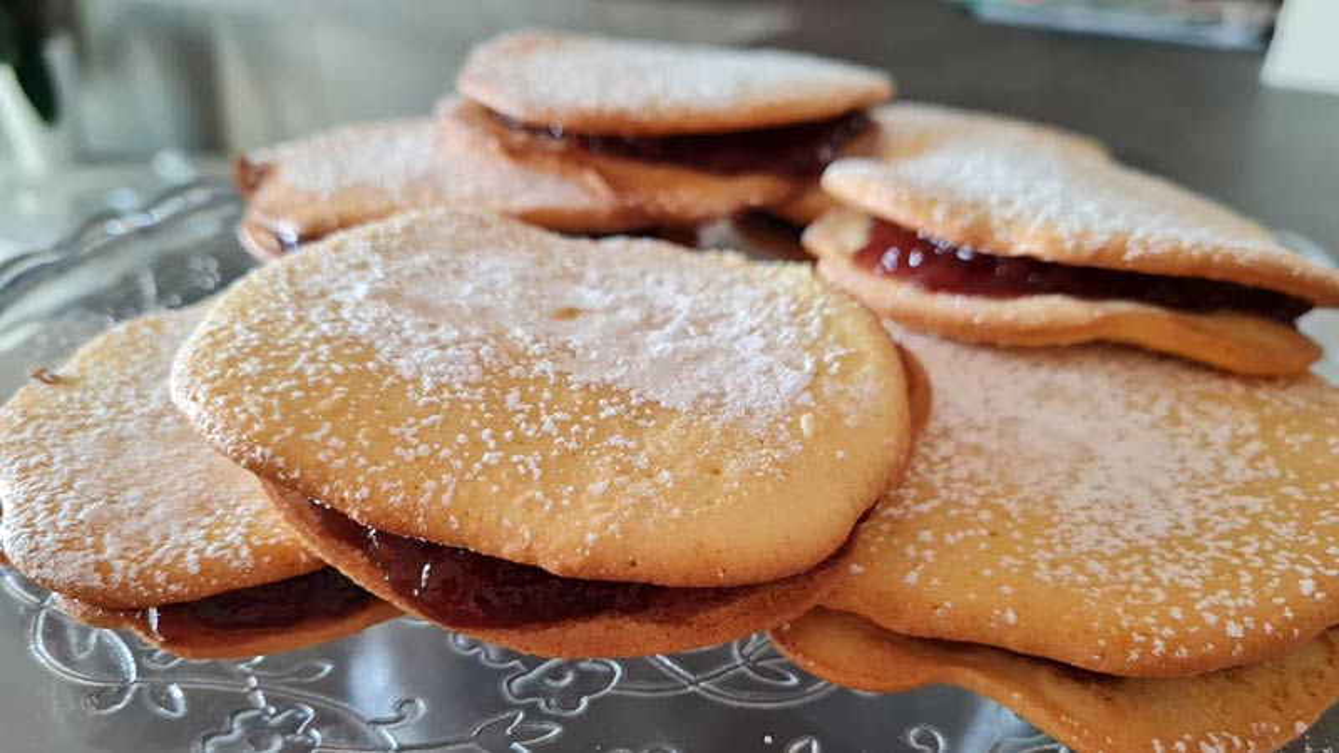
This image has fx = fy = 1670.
Tip to tip, the golden brown cookie seen at (559, 397) measures about 75 mm.
